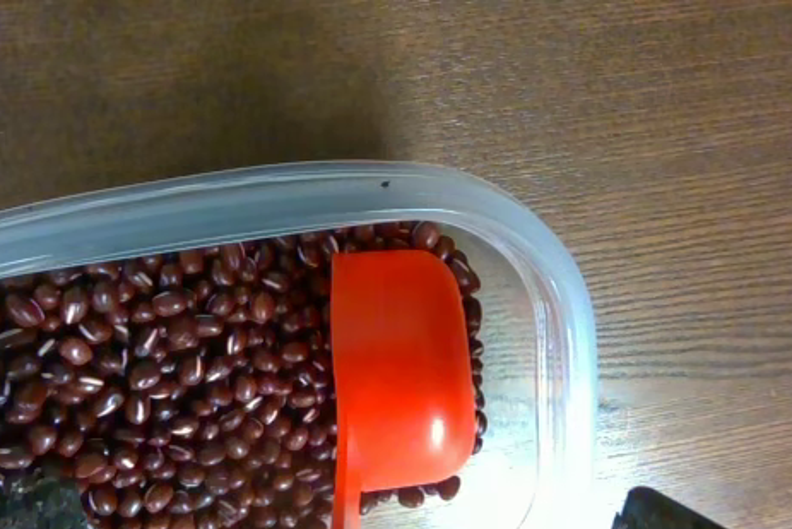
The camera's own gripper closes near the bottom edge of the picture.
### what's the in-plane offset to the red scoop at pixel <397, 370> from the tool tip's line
Translate 9 millimetres to the right and 7 millimetres up.

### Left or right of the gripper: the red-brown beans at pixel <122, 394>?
Hmm, left.

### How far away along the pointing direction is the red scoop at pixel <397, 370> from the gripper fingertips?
It's 34 millimetres.

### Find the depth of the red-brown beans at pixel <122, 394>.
I'd say 128 millimetres.

